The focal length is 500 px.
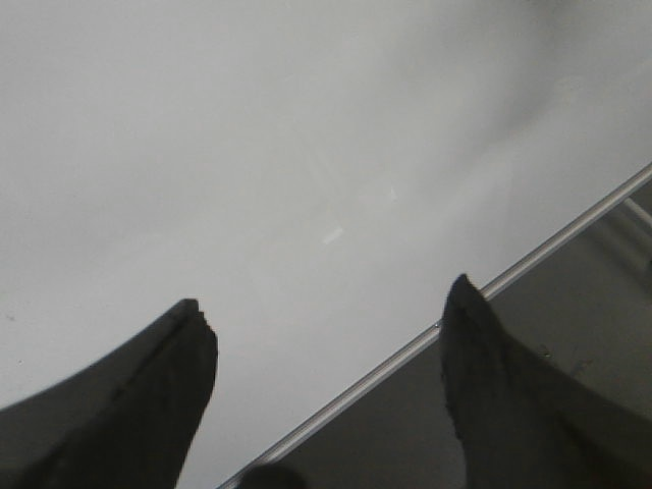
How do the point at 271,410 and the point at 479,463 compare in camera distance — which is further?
the point at 271,410

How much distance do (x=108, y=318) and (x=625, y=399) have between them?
1.072 m

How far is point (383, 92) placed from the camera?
331 millimetres

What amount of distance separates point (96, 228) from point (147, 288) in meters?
0.051

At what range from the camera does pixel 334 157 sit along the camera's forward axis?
0.334 metres

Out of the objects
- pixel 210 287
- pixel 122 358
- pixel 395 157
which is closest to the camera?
pixel 122 358

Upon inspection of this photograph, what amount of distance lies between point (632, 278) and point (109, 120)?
118.9 centimetres

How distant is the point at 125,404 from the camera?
77 mm

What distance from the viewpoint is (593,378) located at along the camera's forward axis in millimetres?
1047

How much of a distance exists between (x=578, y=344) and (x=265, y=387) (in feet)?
3.002

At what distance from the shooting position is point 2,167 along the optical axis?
251 millimetres

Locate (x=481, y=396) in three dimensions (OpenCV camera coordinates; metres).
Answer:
(0.029, 0.033, 0.094)

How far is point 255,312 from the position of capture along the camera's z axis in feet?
1.172

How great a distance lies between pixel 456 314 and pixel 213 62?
219mm

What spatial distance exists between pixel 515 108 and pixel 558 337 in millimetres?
857

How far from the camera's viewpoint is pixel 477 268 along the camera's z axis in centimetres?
44.7

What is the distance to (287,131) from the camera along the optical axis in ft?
1.023

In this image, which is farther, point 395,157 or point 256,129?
point 395,157

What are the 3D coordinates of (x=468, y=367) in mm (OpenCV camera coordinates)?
(28, 29, 101)

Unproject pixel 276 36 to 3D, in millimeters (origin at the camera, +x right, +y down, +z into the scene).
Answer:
(-29, -106, 285)

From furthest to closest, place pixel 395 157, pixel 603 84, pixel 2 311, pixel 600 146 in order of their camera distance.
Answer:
pixel 600 146 → pixel 603 84 → pixel 395 157 → pixel 2 311

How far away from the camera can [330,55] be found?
304 millimetres

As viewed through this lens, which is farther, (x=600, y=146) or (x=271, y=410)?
(x=600, y=146)
